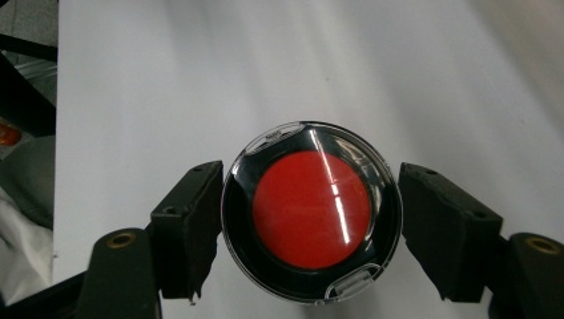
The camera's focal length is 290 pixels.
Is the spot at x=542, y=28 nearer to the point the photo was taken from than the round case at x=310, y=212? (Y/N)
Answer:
N.
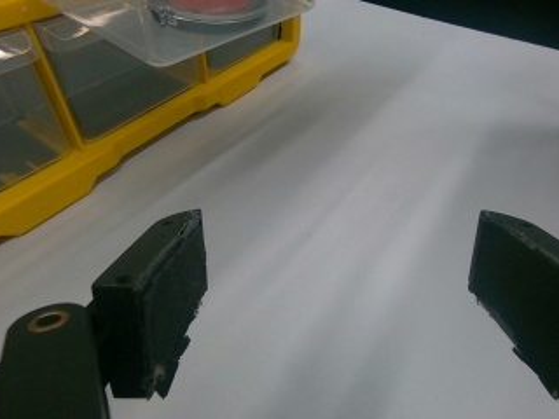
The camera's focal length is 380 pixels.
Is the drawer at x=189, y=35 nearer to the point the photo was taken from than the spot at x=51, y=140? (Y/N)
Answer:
Y.
